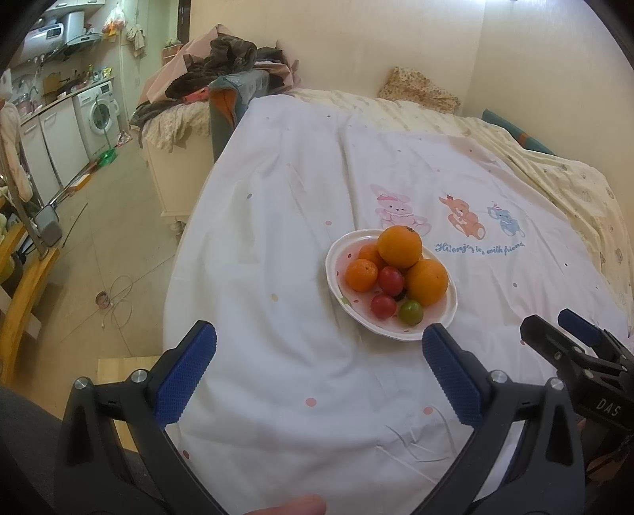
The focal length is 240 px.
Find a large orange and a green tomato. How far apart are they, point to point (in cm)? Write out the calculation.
Large orange: pixel (399, 244), depth ≈ 30.4 cm
Green tomato: pixel (410, 311), depth ≈ 29.0 cm
Offset across the image ≈ 8.7 cm
Depth offset = 30.4 - 29.0 = 1.4 cm
Straight-line distance = sqrt(offset across the image^2 + depth offset^2) = sqrt(8.7^2 + 1.4^2) = 8.8 cm
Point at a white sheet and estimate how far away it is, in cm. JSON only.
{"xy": [304, 401], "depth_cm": 21.0}
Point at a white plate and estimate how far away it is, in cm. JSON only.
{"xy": [344, 251], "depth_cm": 35.9}
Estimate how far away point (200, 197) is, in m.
0.388
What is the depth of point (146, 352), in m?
0.645
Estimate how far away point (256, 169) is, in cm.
42.6
